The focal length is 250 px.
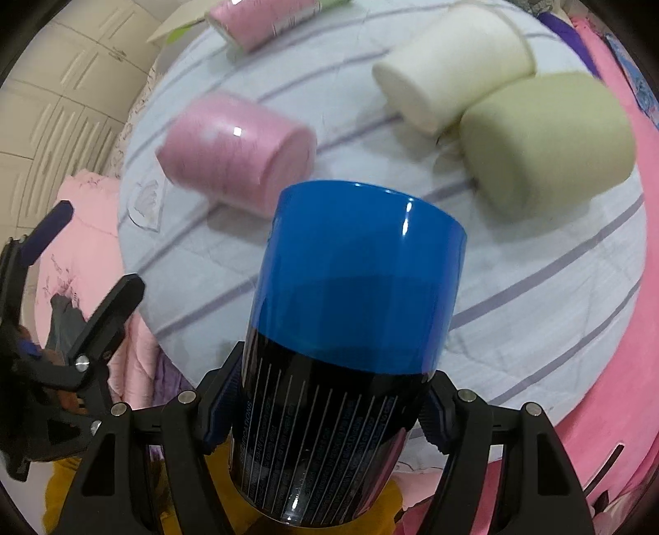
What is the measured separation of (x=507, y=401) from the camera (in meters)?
0.11

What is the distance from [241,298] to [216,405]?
0.303 feet

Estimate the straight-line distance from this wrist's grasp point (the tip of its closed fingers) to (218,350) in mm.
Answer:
82

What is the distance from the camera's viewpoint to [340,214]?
0.07m

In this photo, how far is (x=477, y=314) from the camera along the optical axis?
12.2 cm

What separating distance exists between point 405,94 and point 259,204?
0.10m

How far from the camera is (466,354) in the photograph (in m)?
0.12

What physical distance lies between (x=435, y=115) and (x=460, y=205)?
0.174ft

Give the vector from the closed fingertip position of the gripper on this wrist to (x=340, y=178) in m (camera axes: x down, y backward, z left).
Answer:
(-0.098, -0.013, -0.008)

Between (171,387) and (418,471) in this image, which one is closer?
(418,471)

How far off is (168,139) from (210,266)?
9.0 cm

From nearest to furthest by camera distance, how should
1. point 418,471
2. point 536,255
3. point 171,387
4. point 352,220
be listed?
point 352,220, point 536,255, point 418,471, point 171,387

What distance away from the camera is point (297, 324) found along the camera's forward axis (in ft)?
0.23

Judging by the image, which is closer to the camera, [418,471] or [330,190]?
[330,190]

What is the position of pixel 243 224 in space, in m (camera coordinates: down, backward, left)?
(-0.037, -0.156, 0.052)

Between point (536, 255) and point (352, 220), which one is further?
point (536, 255)

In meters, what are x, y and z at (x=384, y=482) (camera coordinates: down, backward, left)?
(0.081, -0.077, -0.024)

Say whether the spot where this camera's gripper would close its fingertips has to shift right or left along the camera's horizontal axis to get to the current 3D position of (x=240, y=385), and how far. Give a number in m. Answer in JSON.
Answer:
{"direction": "left", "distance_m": 0.032}

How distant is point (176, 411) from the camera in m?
0.06

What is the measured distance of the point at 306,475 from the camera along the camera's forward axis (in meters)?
0.07

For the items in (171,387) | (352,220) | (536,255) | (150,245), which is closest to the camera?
(352,220)

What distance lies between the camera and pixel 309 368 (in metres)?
0.07

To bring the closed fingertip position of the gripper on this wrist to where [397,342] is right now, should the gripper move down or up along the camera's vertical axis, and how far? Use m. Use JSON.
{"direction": "up", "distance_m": 0.020}

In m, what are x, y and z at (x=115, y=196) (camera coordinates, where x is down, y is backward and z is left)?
(-0.246, -0.519, 0.606)

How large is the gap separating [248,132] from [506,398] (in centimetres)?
20.3

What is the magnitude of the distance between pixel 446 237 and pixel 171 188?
20.2cm

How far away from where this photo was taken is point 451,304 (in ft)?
0.26
